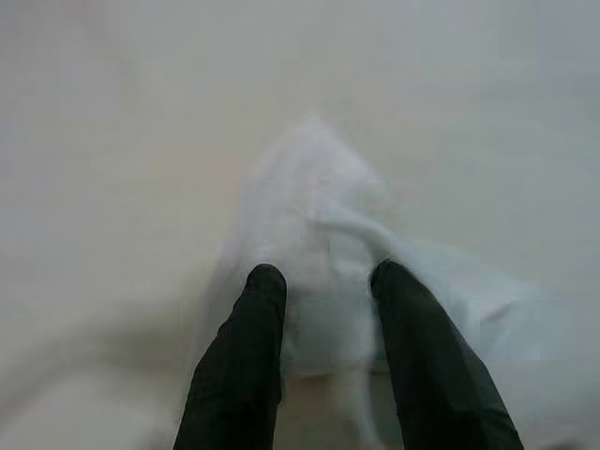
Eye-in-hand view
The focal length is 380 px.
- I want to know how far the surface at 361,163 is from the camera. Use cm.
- ~11.5 centimetres
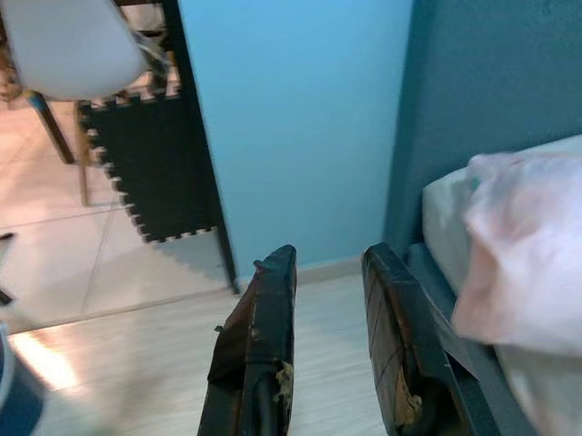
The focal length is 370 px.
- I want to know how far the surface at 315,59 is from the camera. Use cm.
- ~67.4 centimetres
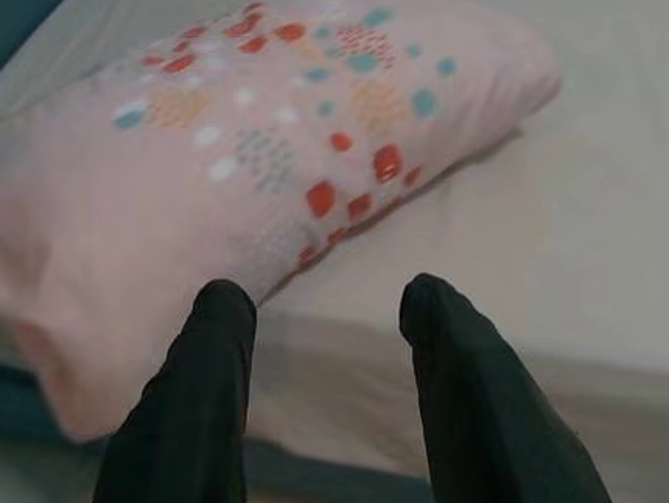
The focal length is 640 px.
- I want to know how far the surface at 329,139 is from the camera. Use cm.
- ~53.6 centimetres
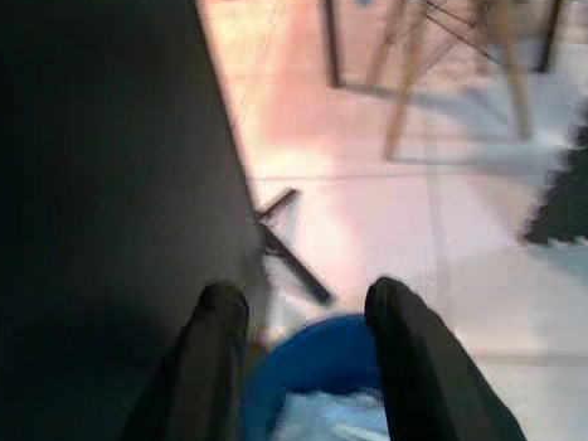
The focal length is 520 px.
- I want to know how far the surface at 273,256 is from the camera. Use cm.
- ~110.5 centimetres
